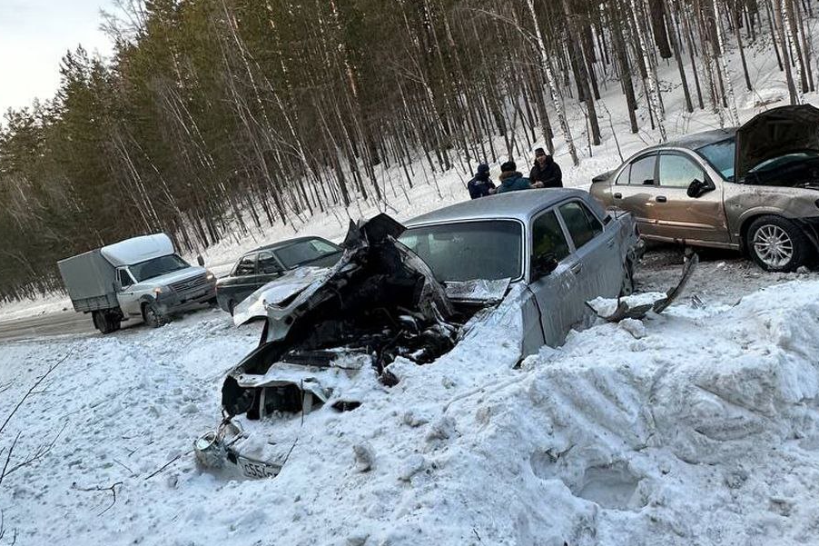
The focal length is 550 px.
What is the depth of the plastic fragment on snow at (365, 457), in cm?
298.2
